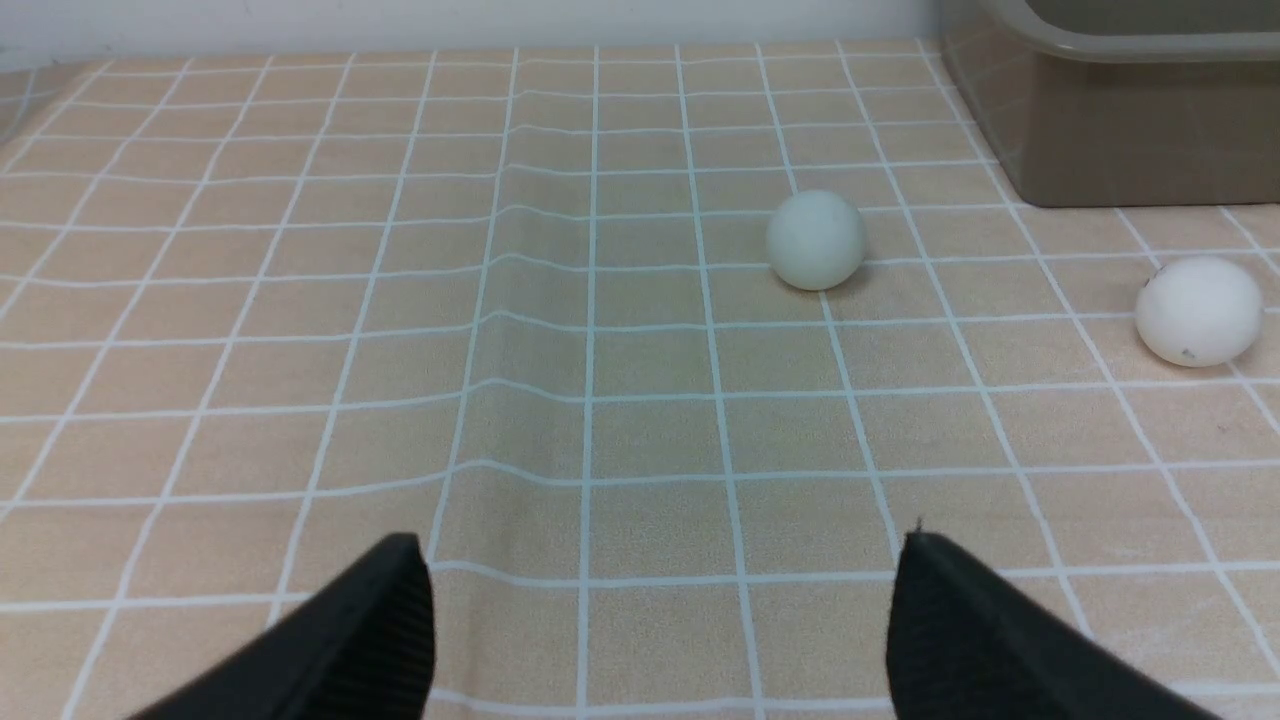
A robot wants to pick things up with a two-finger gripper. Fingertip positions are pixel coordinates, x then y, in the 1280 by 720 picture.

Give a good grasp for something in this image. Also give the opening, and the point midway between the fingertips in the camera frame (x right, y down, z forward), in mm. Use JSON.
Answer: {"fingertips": [[737, 241], [884, 302]], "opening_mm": 68, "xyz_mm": [67, -41, 368]}

